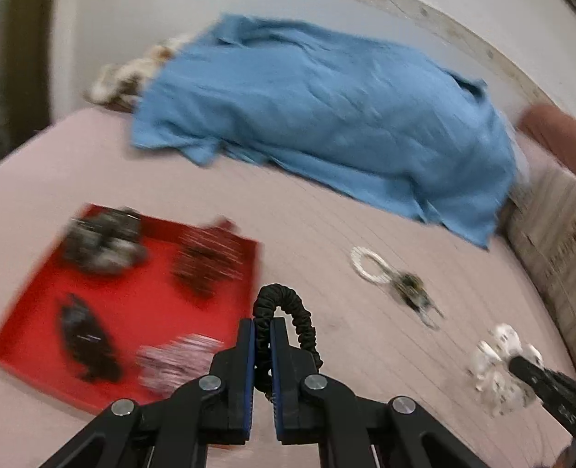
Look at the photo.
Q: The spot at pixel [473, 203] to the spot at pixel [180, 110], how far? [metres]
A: It's about 0.769 metres.
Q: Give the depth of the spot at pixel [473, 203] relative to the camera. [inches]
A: It's roughly 25.8 inches from the lens.
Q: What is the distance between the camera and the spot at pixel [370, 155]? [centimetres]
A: Depth: 60.7 centimetres.
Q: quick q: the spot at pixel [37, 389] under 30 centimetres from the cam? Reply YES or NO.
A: YES
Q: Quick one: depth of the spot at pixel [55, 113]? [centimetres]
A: Estimated at 77.6 centimetres.
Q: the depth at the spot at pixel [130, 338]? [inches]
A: About 8.9 inches from the camera.
